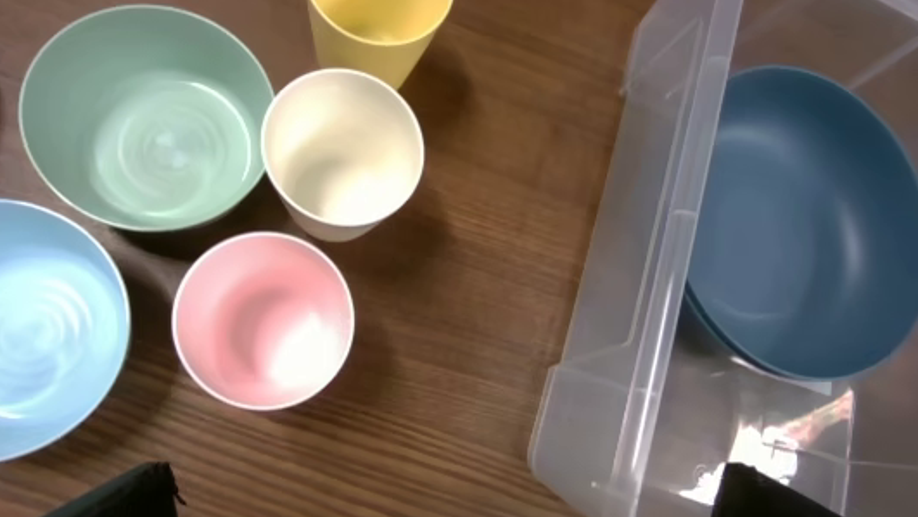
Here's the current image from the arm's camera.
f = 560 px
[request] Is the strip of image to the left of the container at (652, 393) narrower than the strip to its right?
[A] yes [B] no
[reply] B
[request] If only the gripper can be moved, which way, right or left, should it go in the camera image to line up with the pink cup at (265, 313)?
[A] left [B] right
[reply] A
